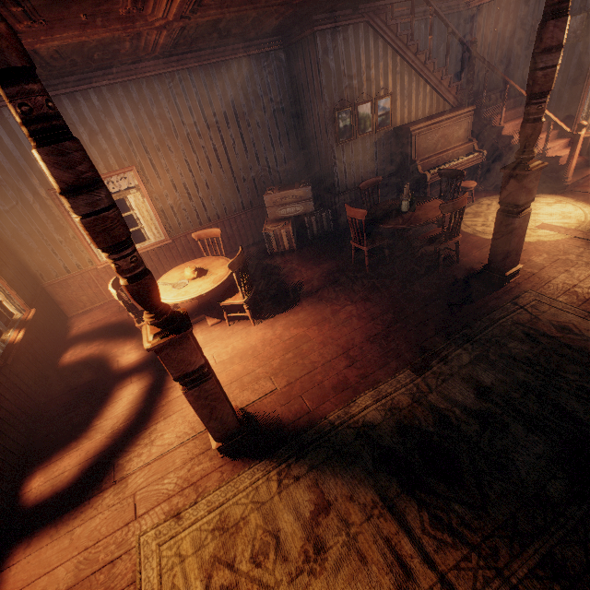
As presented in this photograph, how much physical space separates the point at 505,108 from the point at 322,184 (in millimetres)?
4992

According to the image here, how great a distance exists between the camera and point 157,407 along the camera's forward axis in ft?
12.8

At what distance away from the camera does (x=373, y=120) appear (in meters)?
6.41

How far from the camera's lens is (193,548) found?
251cm

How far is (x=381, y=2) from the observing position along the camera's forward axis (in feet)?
17.2

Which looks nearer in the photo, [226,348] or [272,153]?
[226,348]

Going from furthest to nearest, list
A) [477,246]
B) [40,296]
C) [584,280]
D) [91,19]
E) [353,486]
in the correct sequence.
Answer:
[40,296] > [477,246] > [584,280] > [91,19] > [353,486]

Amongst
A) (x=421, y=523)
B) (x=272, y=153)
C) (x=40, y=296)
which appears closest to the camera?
(x=421, y=523)

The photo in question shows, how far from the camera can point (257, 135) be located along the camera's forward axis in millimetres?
6707

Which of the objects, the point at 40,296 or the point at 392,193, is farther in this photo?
the point at 392,193

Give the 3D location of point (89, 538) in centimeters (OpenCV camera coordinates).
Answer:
(-193, 229, 277)

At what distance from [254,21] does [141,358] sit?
549cm

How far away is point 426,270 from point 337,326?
2.00m

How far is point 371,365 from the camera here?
372cm

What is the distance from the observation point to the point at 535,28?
6.65 m

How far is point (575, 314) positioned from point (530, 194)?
160 cm

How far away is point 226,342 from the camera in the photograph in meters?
4.68

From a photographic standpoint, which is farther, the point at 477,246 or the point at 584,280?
the point at 477,246

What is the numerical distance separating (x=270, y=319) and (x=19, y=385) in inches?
143

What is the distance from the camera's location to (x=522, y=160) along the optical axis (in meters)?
3.59

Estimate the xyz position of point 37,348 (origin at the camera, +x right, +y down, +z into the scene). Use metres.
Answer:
(-4.29, 0.88, 4.91)

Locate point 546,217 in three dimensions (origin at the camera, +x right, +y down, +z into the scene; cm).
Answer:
(486, -151, 571)

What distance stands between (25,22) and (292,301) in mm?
4289
